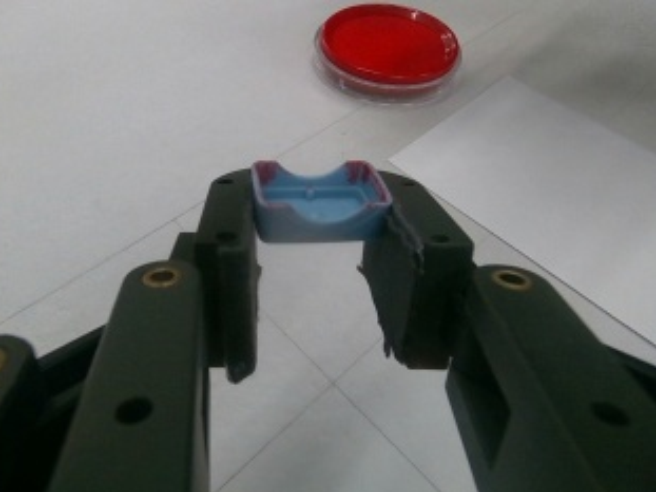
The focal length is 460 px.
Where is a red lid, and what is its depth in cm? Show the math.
Position in the image: (387, 43)
Endpoints: (321, 44), (456, 44)
Apparent size = 456 − 321 = 135 px
Actual size ≈ 7.5 cm
Depth = focal length × actual size ÷ apparent size = 460 × 7.5 ÷ 135 = 25.6 cm
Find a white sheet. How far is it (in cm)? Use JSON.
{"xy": [614, 216], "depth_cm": 19.9}
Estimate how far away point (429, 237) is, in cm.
8.1
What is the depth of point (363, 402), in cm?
14.8
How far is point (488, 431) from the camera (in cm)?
6.8
